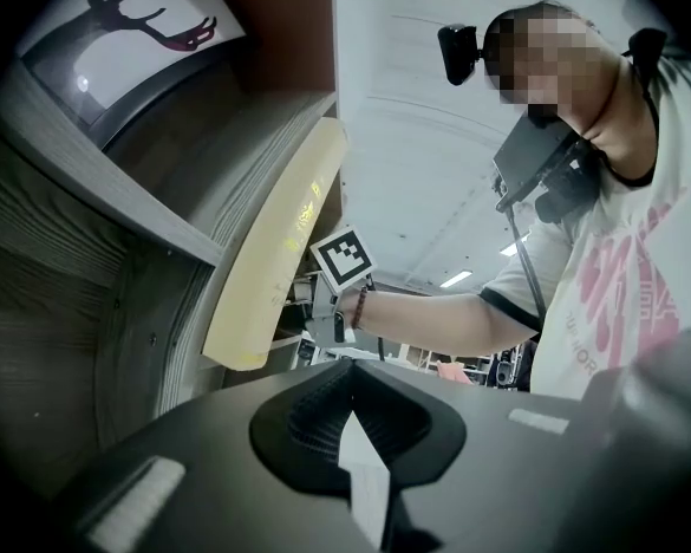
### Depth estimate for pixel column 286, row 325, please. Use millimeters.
About 270 mm.

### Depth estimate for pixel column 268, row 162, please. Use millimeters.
About 111 mm.

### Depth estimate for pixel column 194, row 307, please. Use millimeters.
About 83 mm.

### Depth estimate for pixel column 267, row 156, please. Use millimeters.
About 112 mm.

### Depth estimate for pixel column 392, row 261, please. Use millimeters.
About 4539 mm.

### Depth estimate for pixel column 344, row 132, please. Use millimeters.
About 153 mm.

